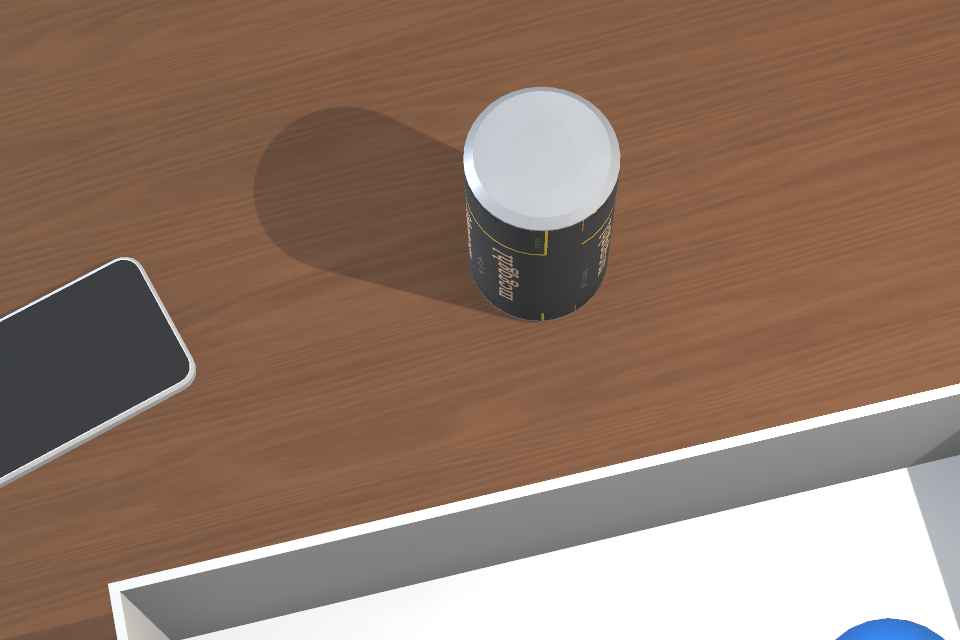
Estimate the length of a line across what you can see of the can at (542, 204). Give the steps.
Physical span ≈ 6.3 cm
Opposite edges: (466, 204), (614, 204)
Span in pixels = 614 − 466 = 148 px
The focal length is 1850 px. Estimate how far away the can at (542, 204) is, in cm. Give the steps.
Depth = focal length × physical span ÷ span in pixels = 1850 × 6.3 ÷ 148 = 78.8 cm
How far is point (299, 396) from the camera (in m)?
0.867
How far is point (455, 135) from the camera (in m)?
0.910
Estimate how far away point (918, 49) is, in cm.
92.1
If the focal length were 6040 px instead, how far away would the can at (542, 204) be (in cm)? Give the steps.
Depth = focal length × physical span ÷ span in pixels = 6040 × 6.3 ÷ 148 = 257.1 cm
